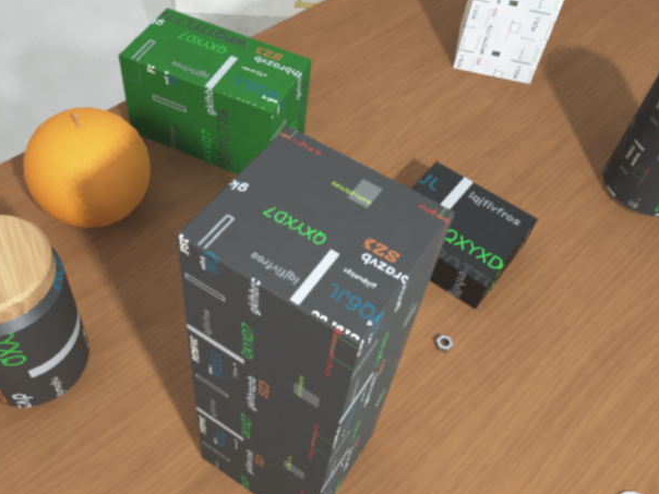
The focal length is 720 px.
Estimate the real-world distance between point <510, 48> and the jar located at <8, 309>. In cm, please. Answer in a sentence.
The distance is about 46.6 cm.

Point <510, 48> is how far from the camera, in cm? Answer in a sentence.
It's about 62.7 cm away.

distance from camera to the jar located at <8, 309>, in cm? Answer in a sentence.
That's 34.6 cm.

